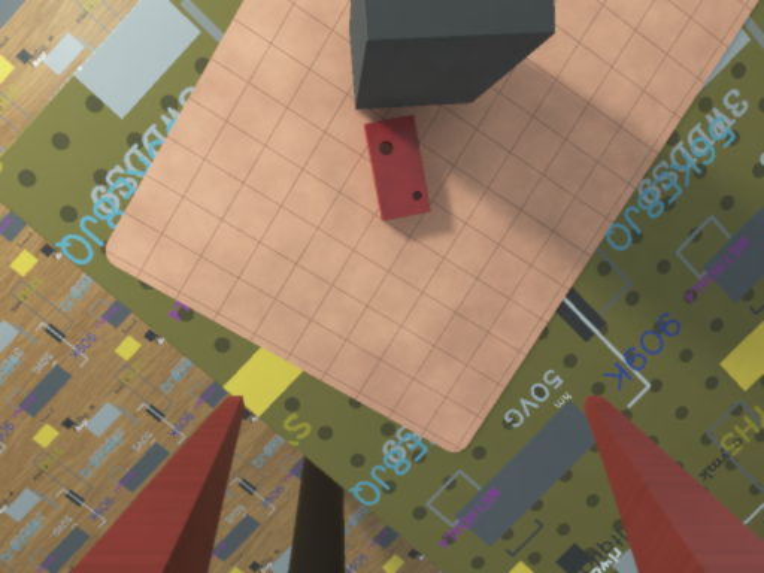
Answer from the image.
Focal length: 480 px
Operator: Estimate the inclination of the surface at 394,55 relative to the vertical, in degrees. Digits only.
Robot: 0
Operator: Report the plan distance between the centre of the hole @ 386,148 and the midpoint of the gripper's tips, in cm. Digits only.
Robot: 12.0
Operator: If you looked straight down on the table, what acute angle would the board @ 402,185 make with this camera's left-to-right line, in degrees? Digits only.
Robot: 79
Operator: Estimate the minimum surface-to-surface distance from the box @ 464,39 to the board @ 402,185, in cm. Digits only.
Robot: 1.0
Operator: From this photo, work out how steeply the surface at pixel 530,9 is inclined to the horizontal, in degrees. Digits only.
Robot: 0
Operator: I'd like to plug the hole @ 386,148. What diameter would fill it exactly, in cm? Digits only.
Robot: 1.3
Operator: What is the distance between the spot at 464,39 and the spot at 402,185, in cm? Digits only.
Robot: 17.9
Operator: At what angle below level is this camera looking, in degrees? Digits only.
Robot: 80
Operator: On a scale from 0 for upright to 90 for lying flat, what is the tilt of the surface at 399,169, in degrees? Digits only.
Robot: 90
